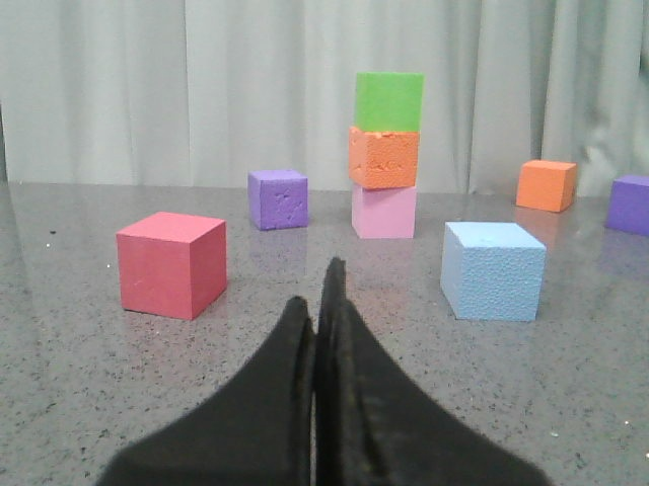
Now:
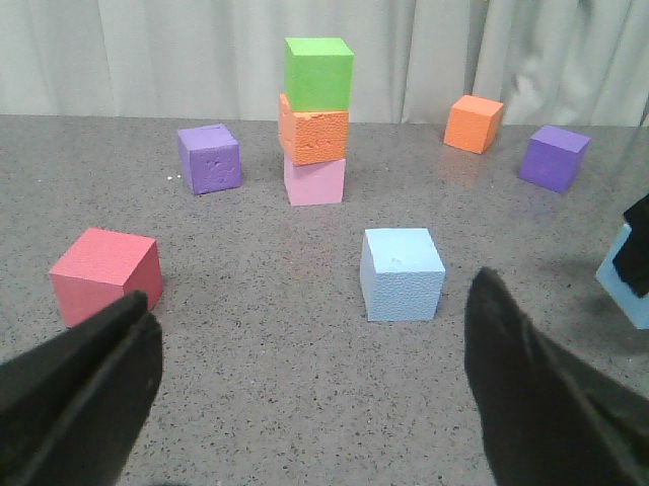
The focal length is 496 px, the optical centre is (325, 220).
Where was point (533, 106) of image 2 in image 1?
[608, 177]
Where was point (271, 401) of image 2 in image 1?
hidden
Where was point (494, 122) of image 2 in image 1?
[569, 178]
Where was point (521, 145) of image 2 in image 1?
[602, 208]
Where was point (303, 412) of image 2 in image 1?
hidden
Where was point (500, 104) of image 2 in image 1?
[573, 164]
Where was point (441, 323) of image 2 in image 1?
[546, 324]
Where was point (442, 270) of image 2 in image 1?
[542, 250]
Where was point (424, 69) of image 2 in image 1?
[489, 137]
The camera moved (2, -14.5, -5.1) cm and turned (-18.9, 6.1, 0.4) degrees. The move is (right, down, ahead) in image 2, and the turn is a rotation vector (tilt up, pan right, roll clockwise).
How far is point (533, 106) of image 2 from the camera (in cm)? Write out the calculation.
Match in image 1: (608, 177)
Lens distortion: small
With the camera's turn undone = (608, 177) rotated by (18.9, -6.1, -0.4) degrees = (561, 6)
Disparity in y = 6 - 106 = -100 px
Pixels from centre = 6 - 220 = -214 px
Depth = (focal length * move down - pixels from centre * move ahead) / disparity = (496 * (-14.5) - (-214) * (-5.1)) / (-100) = (-7192 - 1091.4) / (-100) = -8283.4 / (-100) = 82.8 cm
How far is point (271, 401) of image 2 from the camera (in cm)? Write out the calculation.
Match in image 1: hidden, so can't triangulate
Estimated depth ≈ 37.2 cm
